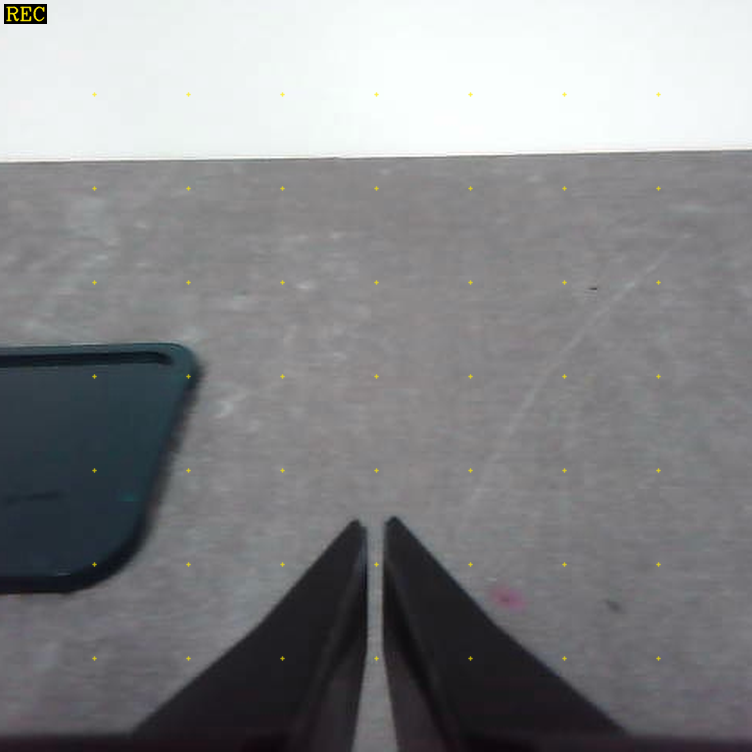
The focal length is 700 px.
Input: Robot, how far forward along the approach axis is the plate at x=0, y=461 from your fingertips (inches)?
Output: 6.9
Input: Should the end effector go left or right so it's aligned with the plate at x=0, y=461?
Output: left
